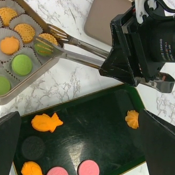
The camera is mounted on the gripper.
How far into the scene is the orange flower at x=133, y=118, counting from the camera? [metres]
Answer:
0.487 m
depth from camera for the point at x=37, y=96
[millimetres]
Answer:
444 mm
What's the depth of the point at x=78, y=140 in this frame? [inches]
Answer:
17.2 in
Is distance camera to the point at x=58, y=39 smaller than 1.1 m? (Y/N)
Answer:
Y
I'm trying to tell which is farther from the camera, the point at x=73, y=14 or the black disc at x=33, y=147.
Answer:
the point at x=73, y=14
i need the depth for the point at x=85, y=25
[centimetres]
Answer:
54.0 cm
